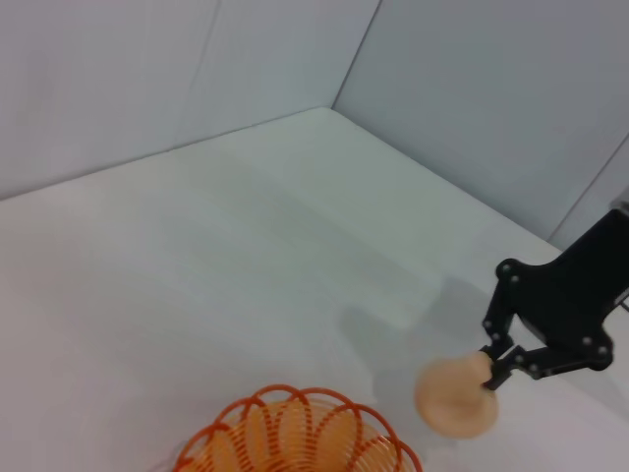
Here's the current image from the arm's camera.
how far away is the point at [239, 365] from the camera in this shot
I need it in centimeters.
44 centimeters
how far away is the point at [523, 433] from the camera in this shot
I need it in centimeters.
51 centimeters
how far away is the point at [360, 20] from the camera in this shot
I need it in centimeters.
82 centimeters
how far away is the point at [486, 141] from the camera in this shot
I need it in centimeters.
86 centimeters
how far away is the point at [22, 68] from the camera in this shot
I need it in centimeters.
40 centimeters
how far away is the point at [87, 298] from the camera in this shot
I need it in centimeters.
43 centimeters
